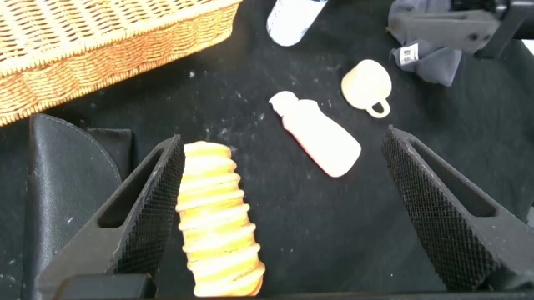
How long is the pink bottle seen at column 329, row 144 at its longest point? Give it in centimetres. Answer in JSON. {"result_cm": 11.7}
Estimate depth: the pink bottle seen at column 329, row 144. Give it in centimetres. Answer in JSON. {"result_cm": 30.0}
